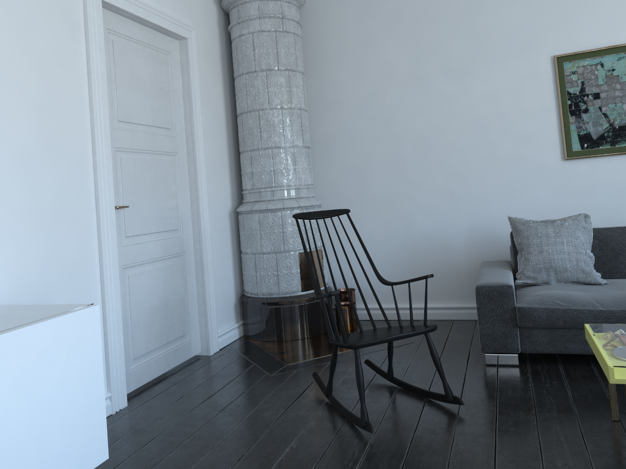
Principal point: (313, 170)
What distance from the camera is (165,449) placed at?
2460mm

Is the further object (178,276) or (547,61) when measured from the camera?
(547,61)

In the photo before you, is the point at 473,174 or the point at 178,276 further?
the point at 473,174

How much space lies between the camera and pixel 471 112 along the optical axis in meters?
4.38

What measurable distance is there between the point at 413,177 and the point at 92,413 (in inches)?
122

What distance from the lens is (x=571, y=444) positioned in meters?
2.20

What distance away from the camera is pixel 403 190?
4550mm

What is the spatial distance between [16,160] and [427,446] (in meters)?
2.26

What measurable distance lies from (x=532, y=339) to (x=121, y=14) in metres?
3.20

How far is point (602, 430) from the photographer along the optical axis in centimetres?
229

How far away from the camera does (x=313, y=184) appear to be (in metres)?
4.82

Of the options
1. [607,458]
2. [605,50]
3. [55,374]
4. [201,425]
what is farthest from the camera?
[605,50]

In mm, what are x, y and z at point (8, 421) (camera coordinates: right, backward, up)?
(-989, -1748, -817)

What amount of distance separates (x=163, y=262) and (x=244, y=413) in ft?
4.08

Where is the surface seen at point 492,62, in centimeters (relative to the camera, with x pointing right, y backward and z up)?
(144, -433, 87)

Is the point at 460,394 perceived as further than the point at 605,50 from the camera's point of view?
No

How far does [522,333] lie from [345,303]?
1.64 metres

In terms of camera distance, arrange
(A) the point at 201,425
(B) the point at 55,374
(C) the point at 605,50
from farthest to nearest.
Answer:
(C) the point at 605,50 → (A) the point at 201,425 → (B) the point at 55,374

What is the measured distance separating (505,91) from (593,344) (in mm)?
2465

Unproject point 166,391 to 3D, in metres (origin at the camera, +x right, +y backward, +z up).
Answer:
(-0.88, -3.24, -1.33)

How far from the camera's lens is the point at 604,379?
2.85 meters

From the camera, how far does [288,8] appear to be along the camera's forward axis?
4.43m

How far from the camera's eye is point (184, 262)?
12.7ft
